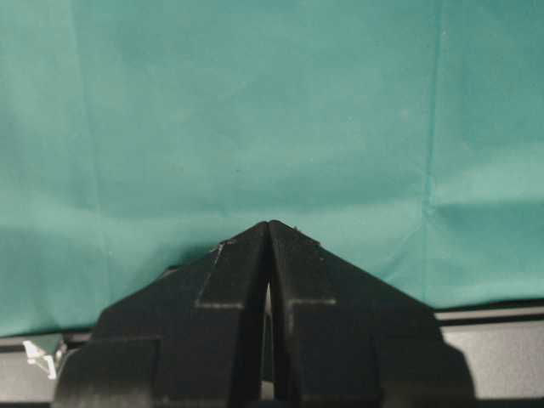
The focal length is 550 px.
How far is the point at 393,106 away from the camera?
15.07 inches

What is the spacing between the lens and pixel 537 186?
1.346 ft

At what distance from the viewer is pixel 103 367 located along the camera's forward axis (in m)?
0.08

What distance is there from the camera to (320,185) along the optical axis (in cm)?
40.0

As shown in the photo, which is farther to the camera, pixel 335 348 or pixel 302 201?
pixel 302 201

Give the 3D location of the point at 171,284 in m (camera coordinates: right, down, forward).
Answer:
(-0.019, 0.014, 0.108)

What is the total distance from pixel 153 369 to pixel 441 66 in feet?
1.14

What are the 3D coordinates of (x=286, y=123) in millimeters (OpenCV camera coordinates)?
(13, -62, 383)

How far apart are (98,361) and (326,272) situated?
1.96 inches

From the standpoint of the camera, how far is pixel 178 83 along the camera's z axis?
0.37 m

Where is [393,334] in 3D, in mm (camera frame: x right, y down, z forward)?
(20, 19, 86)

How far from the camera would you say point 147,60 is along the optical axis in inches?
14.35

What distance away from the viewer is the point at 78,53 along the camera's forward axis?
36.1 centimetres

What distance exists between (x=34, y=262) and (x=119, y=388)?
36.6 centimetres

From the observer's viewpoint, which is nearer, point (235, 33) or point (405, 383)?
point (405, 383)

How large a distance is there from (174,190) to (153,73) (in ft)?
0.27

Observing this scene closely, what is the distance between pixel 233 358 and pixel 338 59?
0.31 metres

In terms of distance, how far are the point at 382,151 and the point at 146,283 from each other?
0.20 metres

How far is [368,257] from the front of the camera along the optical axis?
16.62 inches

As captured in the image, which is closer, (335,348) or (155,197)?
(335,348)

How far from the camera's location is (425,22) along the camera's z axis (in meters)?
0.36
